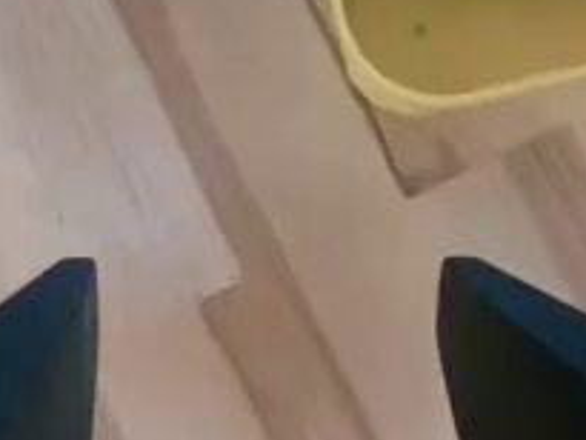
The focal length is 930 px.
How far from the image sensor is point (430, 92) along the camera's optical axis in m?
0.23

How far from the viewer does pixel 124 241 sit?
0.23m

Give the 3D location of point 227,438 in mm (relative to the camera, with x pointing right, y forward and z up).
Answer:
(-17, 230, -53)

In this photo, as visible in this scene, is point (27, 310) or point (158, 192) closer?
point (27, 310)

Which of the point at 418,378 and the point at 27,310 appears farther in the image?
the point at 418,378

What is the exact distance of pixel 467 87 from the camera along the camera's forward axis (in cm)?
23.3

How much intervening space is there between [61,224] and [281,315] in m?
0.06

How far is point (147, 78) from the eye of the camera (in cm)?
23.1

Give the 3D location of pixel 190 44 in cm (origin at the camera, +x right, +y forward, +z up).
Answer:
(-2.6, 23.2, 4.5)

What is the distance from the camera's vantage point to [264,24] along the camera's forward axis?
232mm

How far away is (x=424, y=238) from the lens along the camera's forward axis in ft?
0.76

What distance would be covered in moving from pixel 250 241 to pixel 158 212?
0.02 m

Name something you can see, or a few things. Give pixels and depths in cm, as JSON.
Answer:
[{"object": "yellow bin", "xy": [578, 12], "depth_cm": 23.3}]

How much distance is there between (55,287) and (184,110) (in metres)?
0.14

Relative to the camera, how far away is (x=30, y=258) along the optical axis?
23.0 cm

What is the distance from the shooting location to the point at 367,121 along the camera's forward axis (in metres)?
0.23
